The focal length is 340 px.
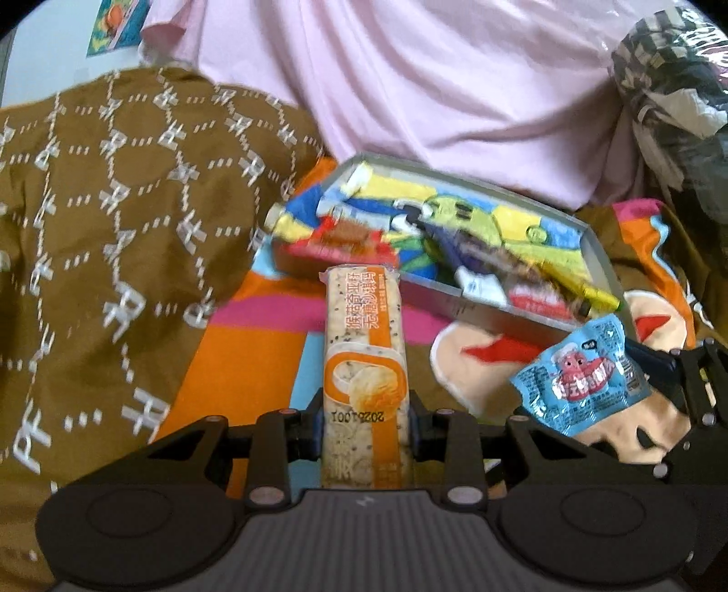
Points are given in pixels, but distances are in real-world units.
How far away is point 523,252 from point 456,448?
0.352 metres

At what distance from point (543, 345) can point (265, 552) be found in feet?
0.905

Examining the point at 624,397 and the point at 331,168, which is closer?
the point at 624,397

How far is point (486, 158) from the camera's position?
18.26 inches

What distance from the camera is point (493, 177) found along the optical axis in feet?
1.524

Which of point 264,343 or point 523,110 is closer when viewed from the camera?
point 264,343

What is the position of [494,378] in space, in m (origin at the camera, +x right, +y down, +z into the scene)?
(0.100, 0.049, 0.248)

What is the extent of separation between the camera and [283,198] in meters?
0.361

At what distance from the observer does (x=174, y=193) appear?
241 mm

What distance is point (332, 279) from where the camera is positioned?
0.523 feet

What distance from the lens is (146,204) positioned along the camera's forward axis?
0.230 meters

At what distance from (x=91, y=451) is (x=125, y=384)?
0.050 meters

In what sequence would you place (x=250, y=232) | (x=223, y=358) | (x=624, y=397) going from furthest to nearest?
(x=250, y=232) → (x=223, y=358) → (x=624, y=397)

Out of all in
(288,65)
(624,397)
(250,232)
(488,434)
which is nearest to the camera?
(488,434)

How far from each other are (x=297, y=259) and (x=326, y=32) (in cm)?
39.9

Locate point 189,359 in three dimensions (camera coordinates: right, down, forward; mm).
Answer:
(-120, 30, 204)

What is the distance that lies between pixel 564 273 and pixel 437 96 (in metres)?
0.337

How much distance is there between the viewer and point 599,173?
1.564 feet

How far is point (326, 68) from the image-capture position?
1.326 ft

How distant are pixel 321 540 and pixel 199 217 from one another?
0.272 meters

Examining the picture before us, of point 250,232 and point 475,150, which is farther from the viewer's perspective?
point 475,150

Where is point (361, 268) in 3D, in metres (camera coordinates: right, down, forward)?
(-0.003, -0.023, 0.164)

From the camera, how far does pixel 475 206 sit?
0.425 metres
